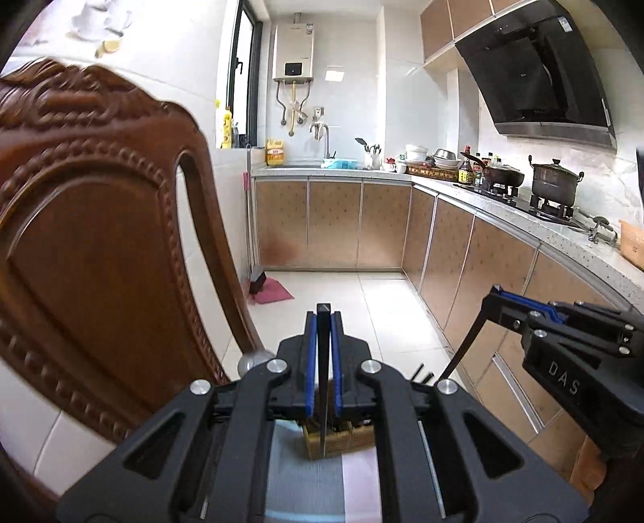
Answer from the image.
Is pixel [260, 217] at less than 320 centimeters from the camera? yes
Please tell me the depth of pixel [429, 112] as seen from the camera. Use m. 1.60 meters
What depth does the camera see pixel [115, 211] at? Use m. 0.15 meters
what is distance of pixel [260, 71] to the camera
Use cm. 168 centimeters
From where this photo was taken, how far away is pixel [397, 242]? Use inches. 73 inches
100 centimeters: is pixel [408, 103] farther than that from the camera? yes
